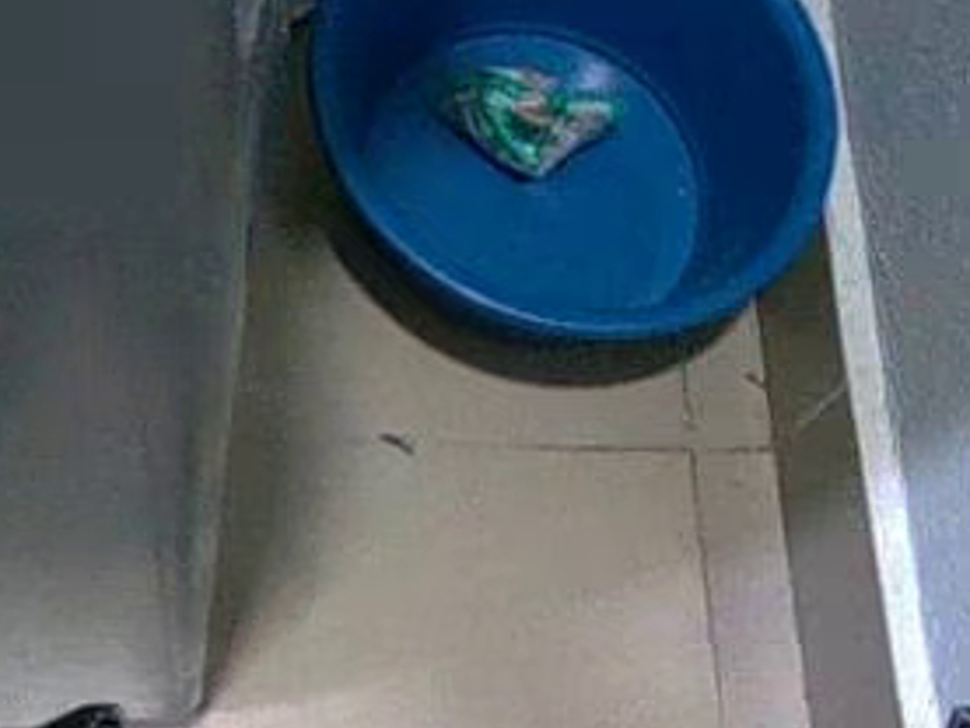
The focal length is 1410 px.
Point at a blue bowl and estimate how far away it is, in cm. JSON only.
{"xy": [691, 194], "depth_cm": 84.7}
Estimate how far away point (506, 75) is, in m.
0.832
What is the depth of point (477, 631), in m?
0.755
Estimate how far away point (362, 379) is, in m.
0.802
